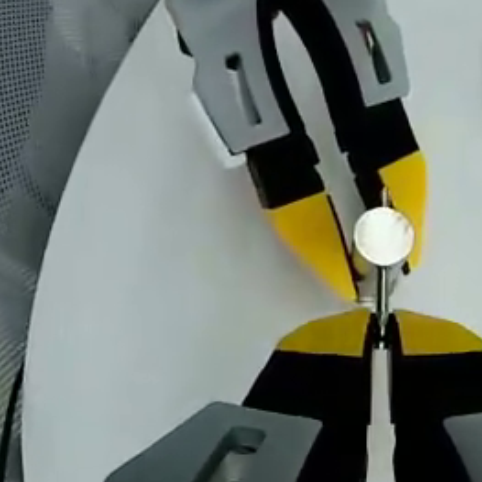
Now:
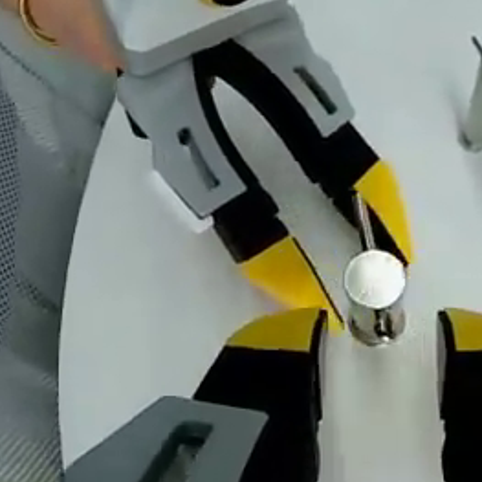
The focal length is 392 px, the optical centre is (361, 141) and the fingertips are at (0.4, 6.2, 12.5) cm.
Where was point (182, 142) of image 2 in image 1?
[229, 68]
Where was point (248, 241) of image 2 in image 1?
[279, 188]
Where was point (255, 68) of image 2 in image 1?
[318, 10]
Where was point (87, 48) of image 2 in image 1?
out of view
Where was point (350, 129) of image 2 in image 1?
[398, 106]
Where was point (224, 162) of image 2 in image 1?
[271, 99]
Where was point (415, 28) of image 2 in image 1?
[469, 6]
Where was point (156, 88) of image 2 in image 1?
[211, 6]
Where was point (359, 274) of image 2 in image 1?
[368, 227]
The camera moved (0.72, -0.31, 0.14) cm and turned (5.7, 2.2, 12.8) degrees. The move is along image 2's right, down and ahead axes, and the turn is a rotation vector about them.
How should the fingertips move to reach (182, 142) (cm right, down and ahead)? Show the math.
Same point in image 1: (229, 68)
Lens distortion: too large to triangulate
Depth ≈ 13.7 cm
Right of the camera ≈ -6.7 cm
Down from the camera ≈ 0.0 cm
Offset = (right, down, depth) - fingertips = (-6.7, 0.0, 13.7) - (0.4, 6.2, 12.5) = (-7.1, -6.2, 1.2) cm
Would the fingertips close on that exact spot? no
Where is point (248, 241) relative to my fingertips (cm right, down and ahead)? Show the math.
Same point in image 1: (279, 188)
Lens distortion: too large to triangulate
Depth ≈ 13.5 cm
Right of the camera ≈ -4.1 cm
Down from the camera ≈ 3.6 cm
Offset = (right, down, depth) - fingertips = (-4.1, 3.6, 13.5) - (0.4, 6.2, 12.5) = (-4.5, -2.6, 1.0) cm
Would the fingertips close on that exact spot? no
